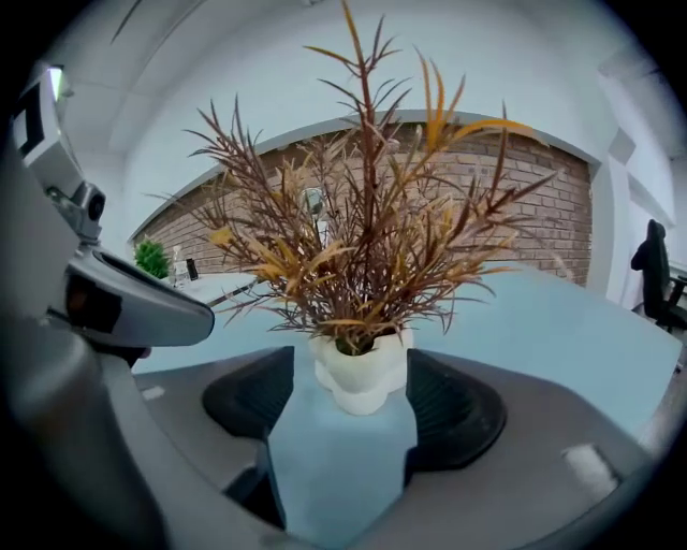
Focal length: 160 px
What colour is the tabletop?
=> Light blue
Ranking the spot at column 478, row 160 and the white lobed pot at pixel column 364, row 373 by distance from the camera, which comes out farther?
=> the spot at column 478, row 160
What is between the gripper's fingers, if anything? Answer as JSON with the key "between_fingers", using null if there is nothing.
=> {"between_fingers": "white plant pot"}
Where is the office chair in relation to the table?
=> The black chair is beyond the table, off to its right side.
